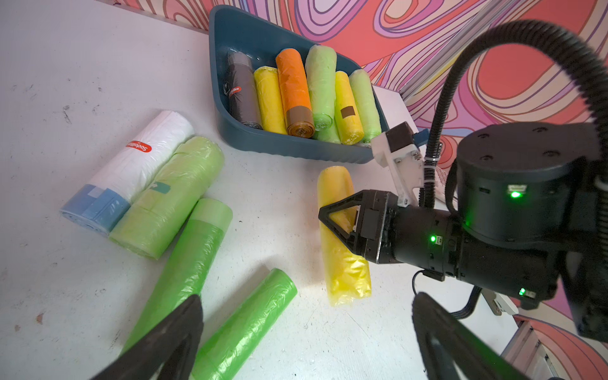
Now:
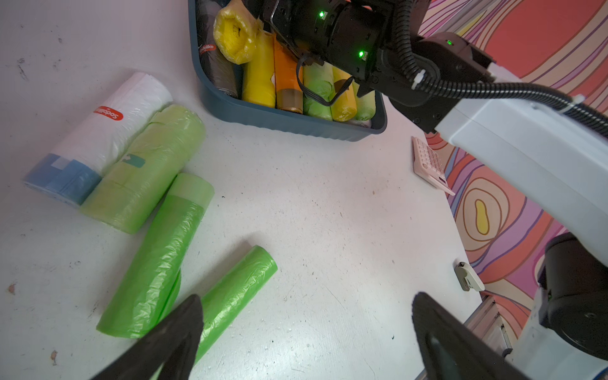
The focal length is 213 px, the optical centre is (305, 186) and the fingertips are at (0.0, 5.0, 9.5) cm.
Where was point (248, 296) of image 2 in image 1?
[269, 321]
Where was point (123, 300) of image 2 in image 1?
[146, 327]
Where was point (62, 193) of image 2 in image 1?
[95, 220]
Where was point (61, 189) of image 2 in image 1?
[95, 216]
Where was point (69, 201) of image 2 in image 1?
[100, 228]
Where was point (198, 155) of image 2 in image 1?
[216, 182]
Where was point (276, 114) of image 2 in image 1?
[288, 141]
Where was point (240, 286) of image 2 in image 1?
[260, 311]
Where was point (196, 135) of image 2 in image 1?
[216, 162]
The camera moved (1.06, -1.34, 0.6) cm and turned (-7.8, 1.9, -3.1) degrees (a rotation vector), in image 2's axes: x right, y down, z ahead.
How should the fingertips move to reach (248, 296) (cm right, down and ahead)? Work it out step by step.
In image 1: (269, 321)
Lens distortion: small
With the camera's turn undone = (269, 321) rotated by (7.8, -1.9, 3.1) degrees = (258, 282)
Shift in y = 282 − 296 = -14 px
Pixels from centre = 282 − 186 = 96 px
Depth = (focal length × move down − pixels from centre × move ahead) / shift = (213 × (-1.34) − 96 × 0.6) / (-14) = (-285.42 − 57.6) / (-14) = -343.02 / (-14) = 24.5 cm
Right of the camera ≈ -6.6 cm
Down from the camera ≈ 11.8 cm
From the fingertips = (right, down, depth) − fingertips = (-6.6, 11.8, 24.5) − (0.0, 5.0, 9.5) = (-6.6, 6.8, 15.0) cm
Is that point where the fingertips would close? no
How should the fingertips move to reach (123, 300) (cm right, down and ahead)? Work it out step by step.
In image 1: (146, 327)
Lens distortion: small
With the camera's turn undone = (146, 327) rotated by (7.8, -1.9, 3.1) degrees = (141, 283)
Shift in x = 141 − 123 = 18 px
Pixels from centre = 141 − 305 = -164 px
Depth = (focal length × move right − pixels from centre × move ahead) / shift = (213 × 1.06 − (-164) × 0.6) / 18 = (225.78 − (-98.4)) / 18 = 324.18 / 18 = 18.0 cm
Right of the camera ≈ -15.4 cm
Down from the camera ≈ 9.1 cm
From the fingertips = (right, down, depth) − fingertips = (-15.4, 9.1, 18.0) − (0.0, 5.0, 9.5) = (-15.4, 4.1, 8.5) cm
Is that point where the fingertips would close? no
